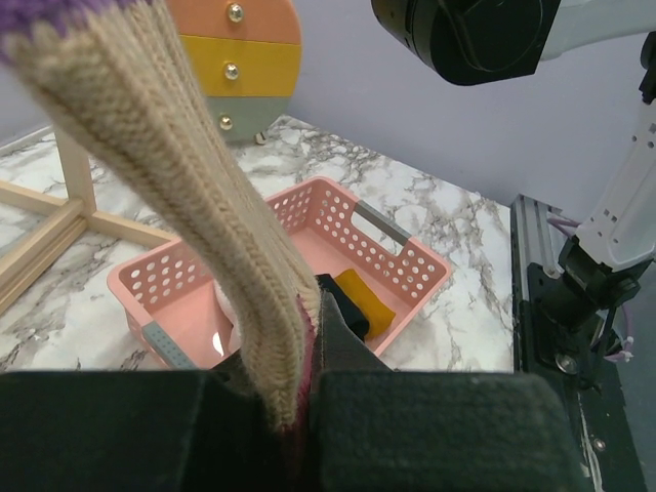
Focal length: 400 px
What is the distance between the camera and point (x=344, y=42)? No need to be exact.
It's 0.72 metres away.
Point (x=229, y=66) from point (x=239, y=366), distance? No need to be exact.
It's about 0.56 metres.
What's the distance to point (x=25, y=474) from the camera position? No need to be exact.
The camera is 0.03 metres from point (x=25, y=474).
What's the as-the-crow-flies distance from point (x=25, y=474) to point (x=499, y=323)? No need to be exact.
0.57 metres
please estimate depth for point (x=189, y=467)
No need to be exact.
It's 0.04 metres away.
Tell me the distance from the viewpoint to point (x=229, y=66). No need to be exact.
About 0.55 metres from the camera.
Please tell me the depth of point (x=535, y=19) as seen from the camera. No need to be exact.
0.16 metres from the camera.
distance point (x=344, y=42) and point (x=535, y=19)
No need to be exact.
Close to 0.63 metres.
